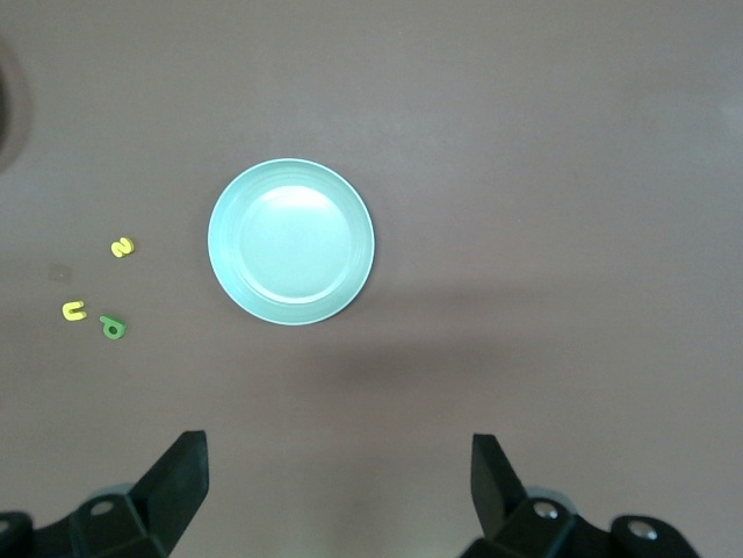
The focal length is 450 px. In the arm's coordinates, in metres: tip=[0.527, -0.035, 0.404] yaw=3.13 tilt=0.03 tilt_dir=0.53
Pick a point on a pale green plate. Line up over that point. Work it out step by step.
Pale green plate: pixel (291, 241)
Spot straight below the gripper: (371, 286)
Gap right in the picture: about -0.097 m
Gap up in the picture: about 0.058 m
Picture right, in the arm's axes = (cos(yaw), sin(yaw)) = (cos(3.13), sin(3.13)) = (-1.000, 0.012)
Picture up, in the arm's axes = (-sin(yaw), cos(yaw)) = (-0.012, -1.000)
Move = gap right * picture right + gap up * picture up = -0.097 * (-1.000, 0.012) + 0.058 * (-0.012, -1.000) = (0.096, -0.059) m
Target = tip + move = (0.527, -0.035) + (0.096, -0.059) = (0.623, -0.094) m
Length of the move = sqrt(0.096^2 + (-0.059)^2) = 0.113 m
Lined up already (within 0.02 m)? 0.113 >= 0.02, so no
